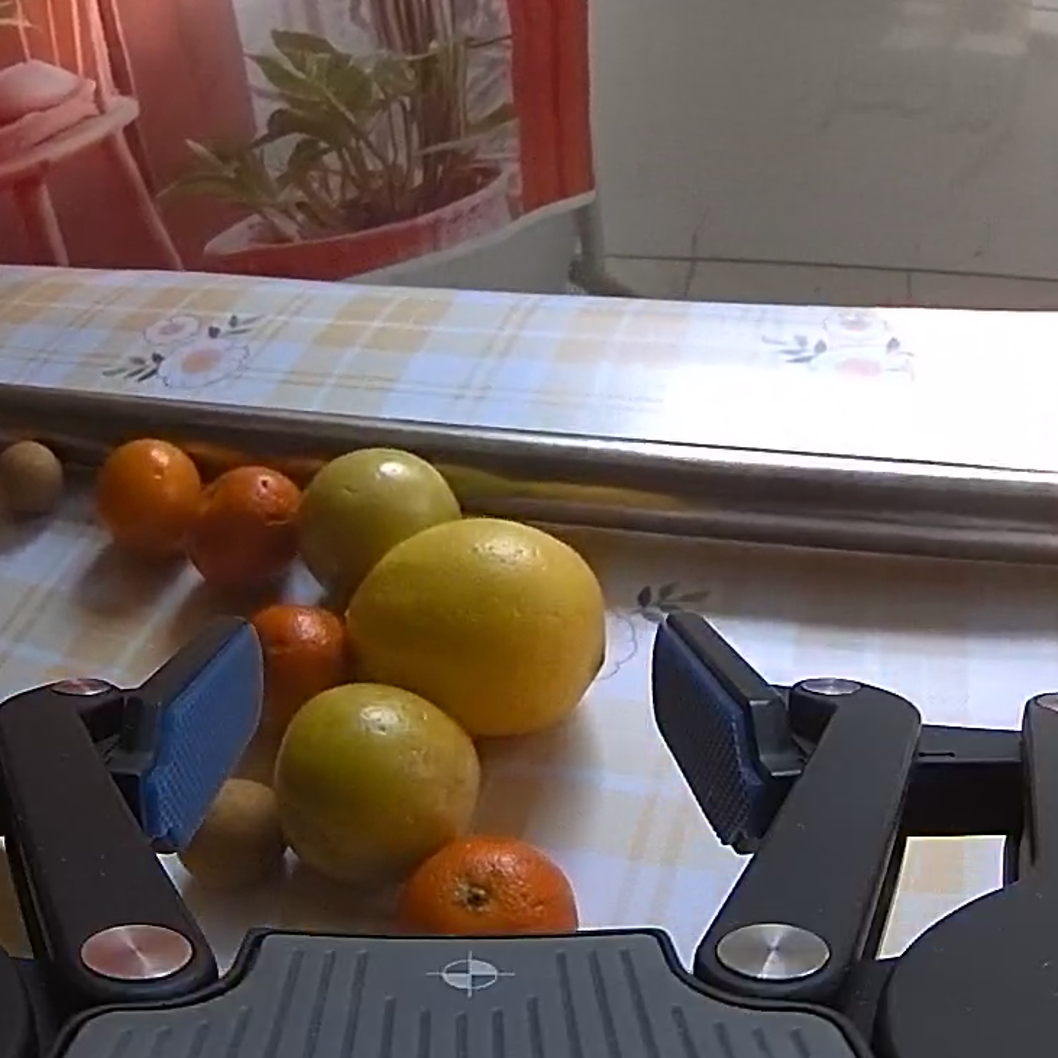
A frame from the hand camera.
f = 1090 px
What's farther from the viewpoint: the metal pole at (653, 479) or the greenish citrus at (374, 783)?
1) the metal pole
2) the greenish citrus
1
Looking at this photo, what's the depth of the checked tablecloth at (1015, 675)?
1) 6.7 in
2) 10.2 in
2
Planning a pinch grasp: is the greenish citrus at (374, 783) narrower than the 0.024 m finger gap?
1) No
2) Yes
1
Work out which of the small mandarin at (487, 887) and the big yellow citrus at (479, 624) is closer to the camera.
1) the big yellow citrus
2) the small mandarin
2
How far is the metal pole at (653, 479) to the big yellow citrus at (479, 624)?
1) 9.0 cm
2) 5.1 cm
1
